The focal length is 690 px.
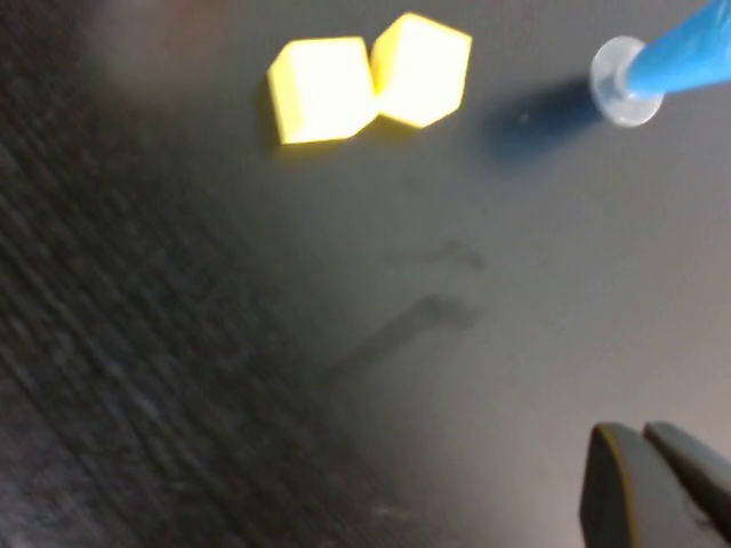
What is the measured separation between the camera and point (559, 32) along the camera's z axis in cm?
40.2

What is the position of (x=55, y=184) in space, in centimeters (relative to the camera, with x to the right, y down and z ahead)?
(-12.6, -4.1, 29.2)

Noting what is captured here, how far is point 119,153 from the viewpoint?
11.90 inches

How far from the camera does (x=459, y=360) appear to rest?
1.196ft

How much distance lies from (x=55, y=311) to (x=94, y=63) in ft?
0.354

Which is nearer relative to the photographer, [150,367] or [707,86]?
[150,367]

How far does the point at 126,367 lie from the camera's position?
295 millimetres

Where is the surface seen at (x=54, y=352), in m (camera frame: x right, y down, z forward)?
(-0.123, 0.029, 0.284)

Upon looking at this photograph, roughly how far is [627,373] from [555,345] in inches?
2.11

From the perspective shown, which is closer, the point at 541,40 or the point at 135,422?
the point at 135,422

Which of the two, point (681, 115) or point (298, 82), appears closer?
point (298, 82)

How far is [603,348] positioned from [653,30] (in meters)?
0.197

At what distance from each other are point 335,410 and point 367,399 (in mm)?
18

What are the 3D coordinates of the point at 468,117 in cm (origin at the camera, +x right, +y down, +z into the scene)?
(6.0, -8.8, 36.9)

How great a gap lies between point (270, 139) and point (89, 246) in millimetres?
96

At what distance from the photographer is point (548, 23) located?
0.400 m

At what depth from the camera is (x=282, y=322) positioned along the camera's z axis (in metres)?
0.328

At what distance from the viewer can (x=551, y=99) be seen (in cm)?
39.5

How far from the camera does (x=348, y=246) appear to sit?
34.3cm

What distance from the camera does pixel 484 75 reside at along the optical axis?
376 mm

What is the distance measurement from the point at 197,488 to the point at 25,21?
0.212 metres
